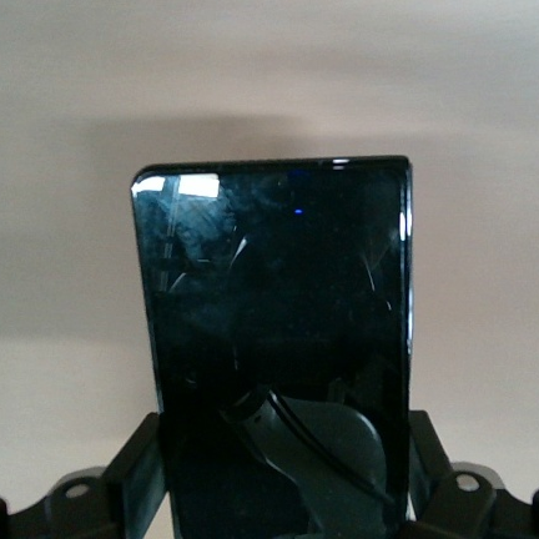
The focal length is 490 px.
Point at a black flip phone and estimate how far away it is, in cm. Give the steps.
Position in the image: (275, 261)
Edges: (153, 350), (410, 347)
Span in pixels = √((410 − 153)² + (350 − 347)²) = 257 px
Physical span ≈ 7.1 cm
Depth = focal length × physical span ÷ span in pixels = 490 × 7.1 ÷ 257 = 13.5 cm
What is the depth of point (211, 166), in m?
0.12
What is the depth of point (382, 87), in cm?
18.1
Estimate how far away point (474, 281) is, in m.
0.23
